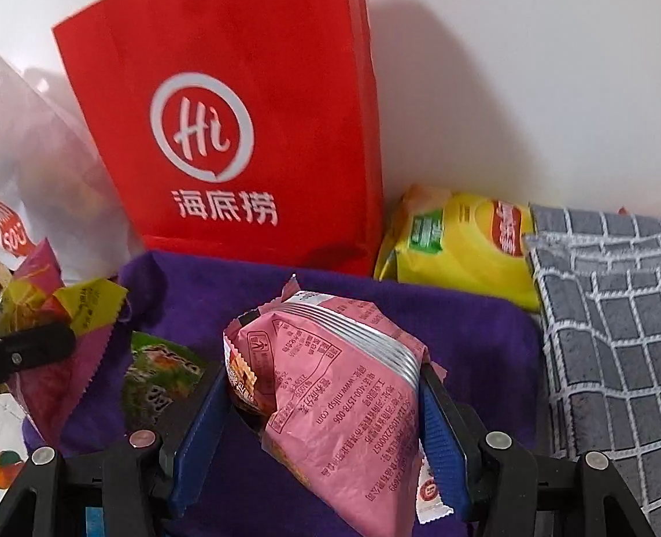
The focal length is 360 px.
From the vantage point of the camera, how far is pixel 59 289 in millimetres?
146

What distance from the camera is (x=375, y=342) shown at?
0.338 feet

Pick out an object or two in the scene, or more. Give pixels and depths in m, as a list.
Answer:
- pink foil snack packet [343, 417]: 0.088 m
- purple cloth [476, 341]: 0.237 m

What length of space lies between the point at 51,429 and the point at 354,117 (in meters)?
0.237

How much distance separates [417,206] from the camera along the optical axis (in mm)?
300

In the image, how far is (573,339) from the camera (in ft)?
0.588

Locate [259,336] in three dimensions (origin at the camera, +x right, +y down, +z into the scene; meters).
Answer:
(-0.022, 0.021, 0.106)

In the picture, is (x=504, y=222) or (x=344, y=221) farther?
(x=504, y=222)

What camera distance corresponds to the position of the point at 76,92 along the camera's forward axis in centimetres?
20.4

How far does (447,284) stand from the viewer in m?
0.264

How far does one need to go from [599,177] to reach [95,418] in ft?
1.682

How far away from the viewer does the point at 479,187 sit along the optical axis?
0.328 m

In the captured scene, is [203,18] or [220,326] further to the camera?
[220,326]

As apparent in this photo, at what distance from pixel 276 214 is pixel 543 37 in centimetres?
27.3

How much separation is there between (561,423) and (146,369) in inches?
10.17

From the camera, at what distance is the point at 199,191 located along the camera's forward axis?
258 millimetres

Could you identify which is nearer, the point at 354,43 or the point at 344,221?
the point at 354,43

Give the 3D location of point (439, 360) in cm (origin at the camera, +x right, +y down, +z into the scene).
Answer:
(7.8, 6.5, 24.1)
